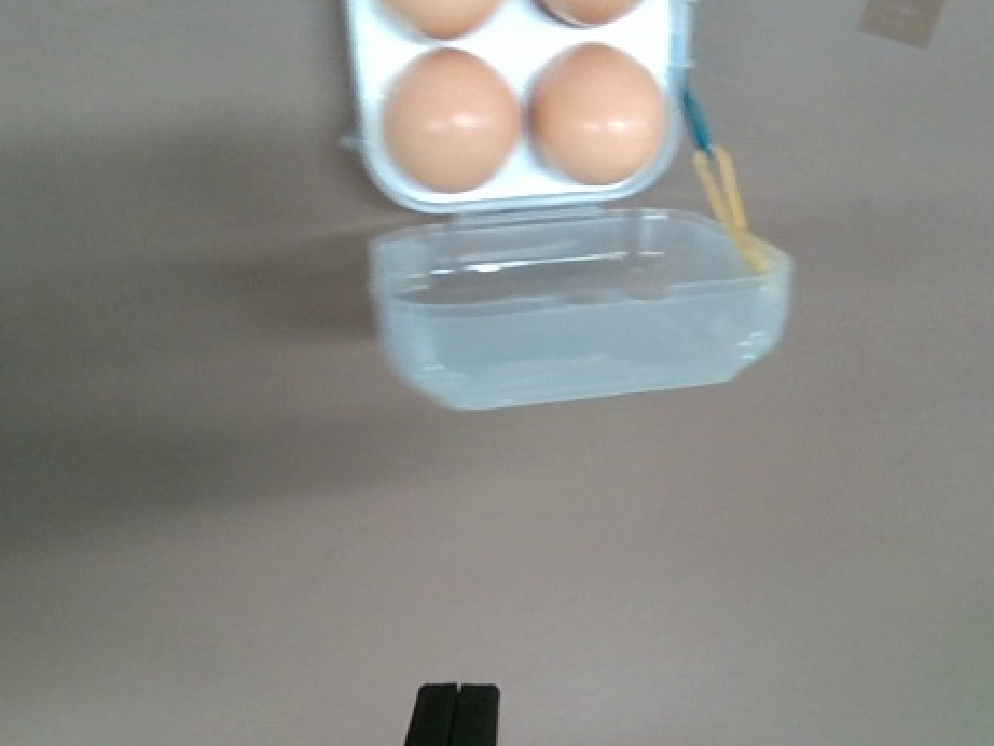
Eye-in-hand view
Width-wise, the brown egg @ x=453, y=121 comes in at 1.5 inches.
